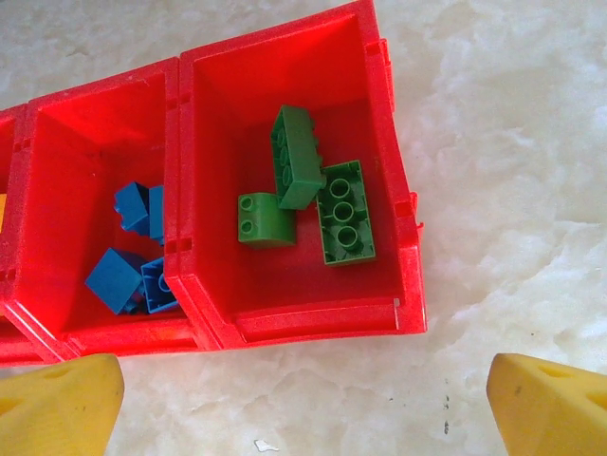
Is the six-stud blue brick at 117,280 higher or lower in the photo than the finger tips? The six-stud blue brick at 117,280 is higher in the photo.
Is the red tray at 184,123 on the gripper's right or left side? Compared with the jaws, the red tray at 184,123 is off to the left.
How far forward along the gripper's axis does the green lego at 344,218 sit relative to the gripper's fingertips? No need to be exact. Moving straight along its axis, the tool tip reaches the level of the green lego at 344,218 after 6 inches.
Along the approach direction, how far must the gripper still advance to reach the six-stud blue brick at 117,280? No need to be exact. Along the gripper's pointing direction, the six-stud blue brick at 117,280 lies ahead of the fingertips by 6 inches.
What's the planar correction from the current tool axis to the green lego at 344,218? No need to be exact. The in-plane displacement from the gripper axis to the green lego at 344,218 amounts to 1 inch to the right and 1 inch down.
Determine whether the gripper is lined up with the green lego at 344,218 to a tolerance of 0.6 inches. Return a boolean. false
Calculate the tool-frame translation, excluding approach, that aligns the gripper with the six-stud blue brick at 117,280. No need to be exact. In gripper coordinates, pointing the fingers straight at the six-stud blue brick at 117,280 calls for a shift of 5 inches to the left and 3 inches down.
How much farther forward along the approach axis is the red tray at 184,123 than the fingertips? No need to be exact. The forward distance from the fingertips along the tool axis to the red tray at 184,123 is 6 inches.
